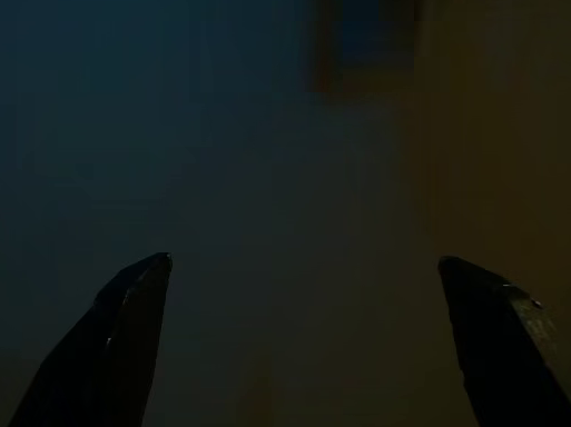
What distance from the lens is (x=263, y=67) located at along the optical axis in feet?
0.78

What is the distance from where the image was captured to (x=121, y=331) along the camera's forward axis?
0.257ft

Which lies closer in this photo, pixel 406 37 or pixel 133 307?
pixel 133 307

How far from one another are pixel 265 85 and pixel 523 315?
0.19 m

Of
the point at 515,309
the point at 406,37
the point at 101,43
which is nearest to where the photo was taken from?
the point at 515,309

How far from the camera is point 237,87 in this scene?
233 mm

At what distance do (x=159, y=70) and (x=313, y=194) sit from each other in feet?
0.37

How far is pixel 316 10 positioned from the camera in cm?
24.1

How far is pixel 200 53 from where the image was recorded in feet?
0.72

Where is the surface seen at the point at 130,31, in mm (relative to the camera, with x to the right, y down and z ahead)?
(-72, -85, 205)

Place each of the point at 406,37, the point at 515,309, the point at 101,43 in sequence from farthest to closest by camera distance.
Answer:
the point at 406,37 > the point at 101,43 > the point at 515,309

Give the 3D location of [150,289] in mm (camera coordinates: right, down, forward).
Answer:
(-28, 16, 92)

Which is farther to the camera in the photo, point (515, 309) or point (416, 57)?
point (416, 57)

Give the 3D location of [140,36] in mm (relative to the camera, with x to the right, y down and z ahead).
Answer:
(-68, -84, 208)

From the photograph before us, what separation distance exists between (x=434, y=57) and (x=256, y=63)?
120mm

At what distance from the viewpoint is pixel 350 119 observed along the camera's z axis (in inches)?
10.55

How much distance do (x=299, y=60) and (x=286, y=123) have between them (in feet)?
0.12

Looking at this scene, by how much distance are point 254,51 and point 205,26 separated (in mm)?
28

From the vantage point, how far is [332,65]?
0.832 feet

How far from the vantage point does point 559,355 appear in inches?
2.80

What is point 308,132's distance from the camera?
258 millimetres

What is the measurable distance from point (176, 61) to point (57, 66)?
5.4 centimetres
